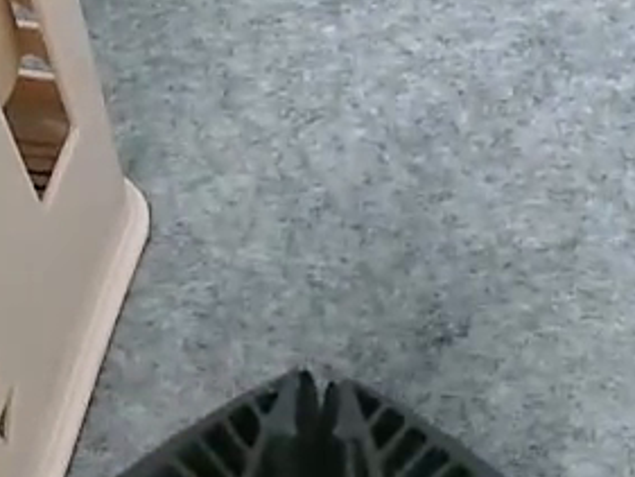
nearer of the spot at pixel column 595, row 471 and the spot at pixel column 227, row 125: The spot at pixel column 595, row 471.
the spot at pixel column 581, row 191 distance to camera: 27.5 cm.
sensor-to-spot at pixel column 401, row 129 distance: 28.8 cm.
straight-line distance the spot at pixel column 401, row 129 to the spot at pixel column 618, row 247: 6.9 cm.
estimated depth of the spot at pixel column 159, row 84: 30.0 cm.
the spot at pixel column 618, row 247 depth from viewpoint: 26.4 cm.
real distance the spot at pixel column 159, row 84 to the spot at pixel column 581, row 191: 12.5 cm.
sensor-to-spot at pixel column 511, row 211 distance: 27.2 cm.
